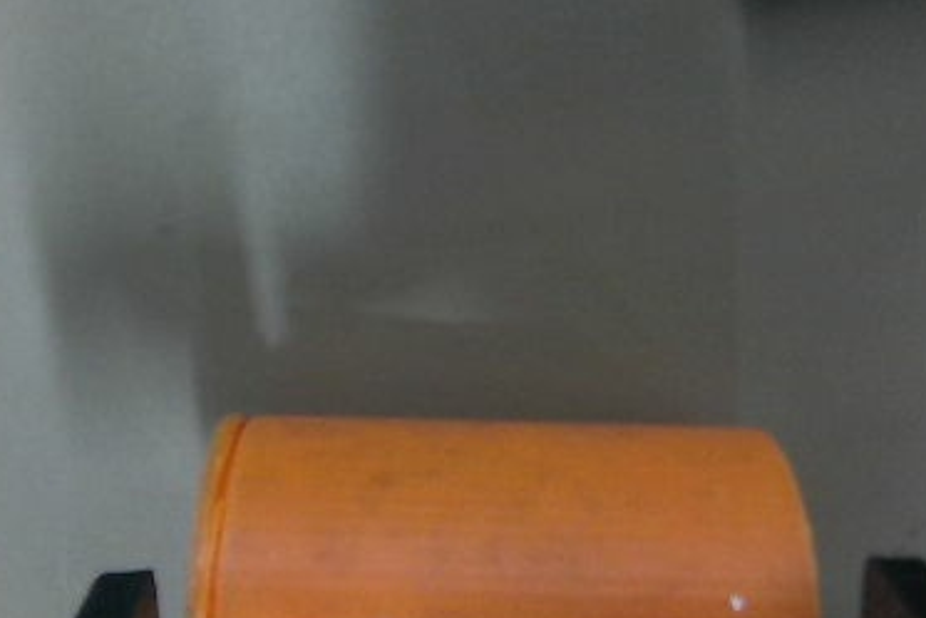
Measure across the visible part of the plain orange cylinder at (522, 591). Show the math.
Physical size ~ 7.9 cm
Opposite edges: (191, 580), (816, 601)
Apparent size = sqrt((816 - 191)**2 + (601 - 580)**2) = 625 px
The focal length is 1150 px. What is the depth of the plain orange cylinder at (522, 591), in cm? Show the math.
Depth = focal length * physical size / apparent size = 1150 * 7.9 / 625 = 14.5 cm
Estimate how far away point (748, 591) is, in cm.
14.6
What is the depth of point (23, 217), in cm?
18.1
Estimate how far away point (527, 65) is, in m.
0.175
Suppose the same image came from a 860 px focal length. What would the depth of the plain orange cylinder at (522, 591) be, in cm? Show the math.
Depth = focal length * physical size / apparent size = 860 * 7.9 / 625 = 10.9 cm
